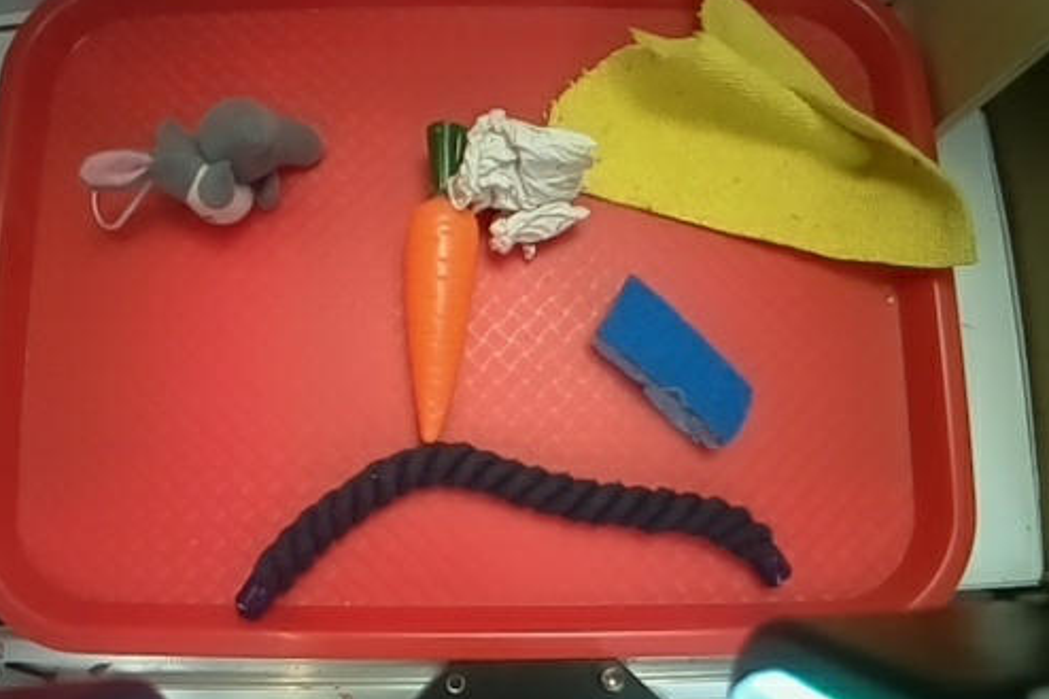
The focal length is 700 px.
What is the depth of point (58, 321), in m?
0.29
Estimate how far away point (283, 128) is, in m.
0.28
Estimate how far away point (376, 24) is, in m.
0.30
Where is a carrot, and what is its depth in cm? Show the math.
Location: (438, 315)
Edge pixels: (425, 440), (451, 125)
Size in pixels = √((451 - 425)² + (440 - 125)²) = 316 px
Physical size ≈ 12.5 cm
Depth = focal length × physical size / size in pixels = 700 × 12.5 / 316 = 27.7 cm
